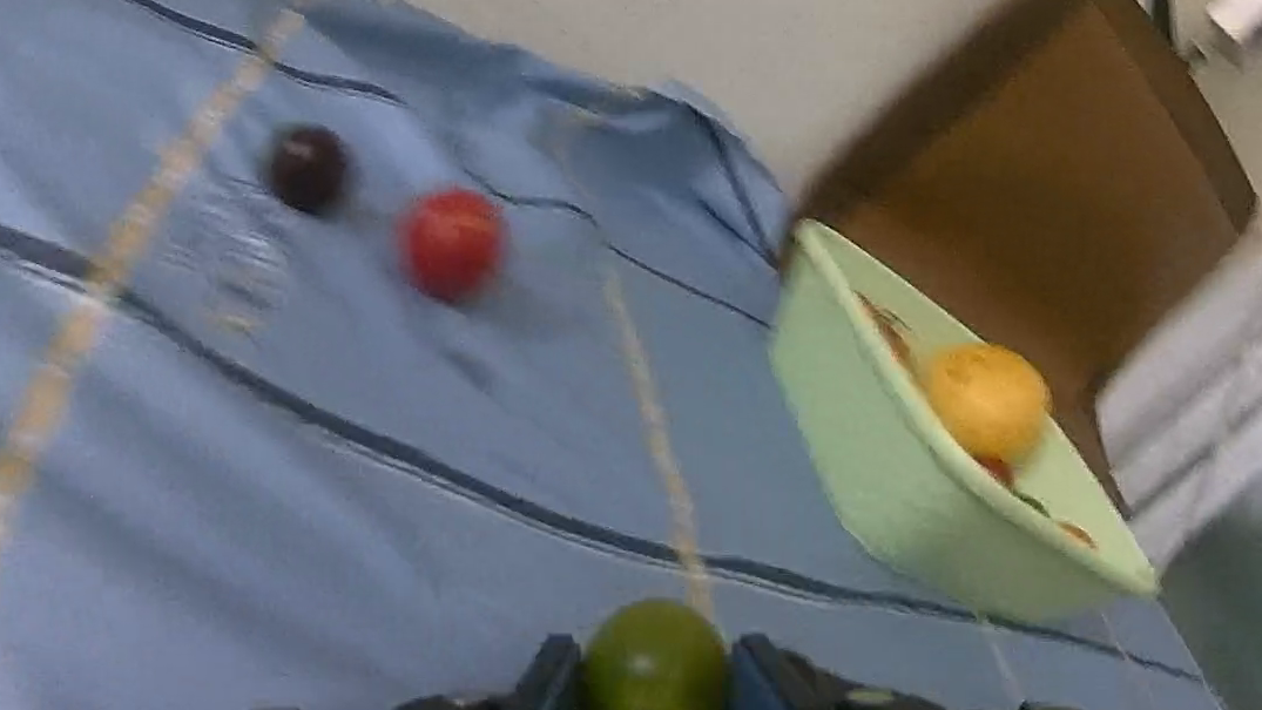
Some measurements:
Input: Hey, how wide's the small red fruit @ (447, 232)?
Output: 2.6 centimetres
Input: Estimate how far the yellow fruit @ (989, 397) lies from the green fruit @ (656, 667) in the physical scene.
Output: 27.5 centimetres
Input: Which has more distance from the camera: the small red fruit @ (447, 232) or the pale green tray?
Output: the pale green tray
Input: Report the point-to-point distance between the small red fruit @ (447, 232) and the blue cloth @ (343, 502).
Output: 8.5 centimetres
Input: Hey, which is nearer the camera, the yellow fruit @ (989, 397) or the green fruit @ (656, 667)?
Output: the green fruit
